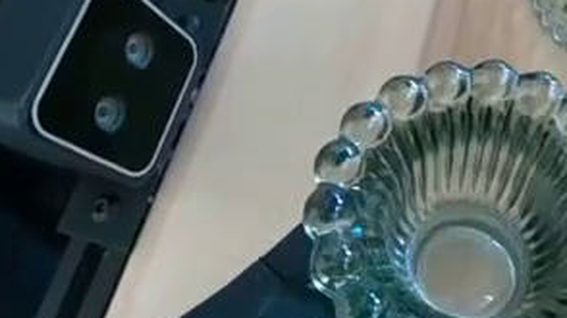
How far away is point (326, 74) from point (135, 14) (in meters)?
0.05

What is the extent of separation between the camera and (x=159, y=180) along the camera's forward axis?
18.6cm

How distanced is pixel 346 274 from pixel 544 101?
0.03m

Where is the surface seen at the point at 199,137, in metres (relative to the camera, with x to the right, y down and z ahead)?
(-0.023, -0.006, 0.186)

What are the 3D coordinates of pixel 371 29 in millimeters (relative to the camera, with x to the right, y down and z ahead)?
(25, -37, 179)

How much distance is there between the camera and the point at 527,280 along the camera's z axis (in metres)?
0.08

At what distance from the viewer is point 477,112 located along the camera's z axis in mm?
78

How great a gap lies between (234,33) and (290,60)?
0.02m

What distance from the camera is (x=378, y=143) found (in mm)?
80

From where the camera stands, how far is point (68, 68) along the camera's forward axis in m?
0.14

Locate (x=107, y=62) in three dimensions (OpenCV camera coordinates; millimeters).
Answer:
(-39, -22, 151)

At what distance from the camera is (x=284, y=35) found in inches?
7.39

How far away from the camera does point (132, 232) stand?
0.18 meters

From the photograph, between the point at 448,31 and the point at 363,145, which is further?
the point at 448,31

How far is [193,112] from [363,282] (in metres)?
0.12

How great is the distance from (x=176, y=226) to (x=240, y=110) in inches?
1.41

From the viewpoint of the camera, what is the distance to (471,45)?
0.17 meters

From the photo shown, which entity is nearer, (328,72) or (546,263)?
(546,263)

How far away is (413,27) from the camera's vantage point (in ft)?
0.57
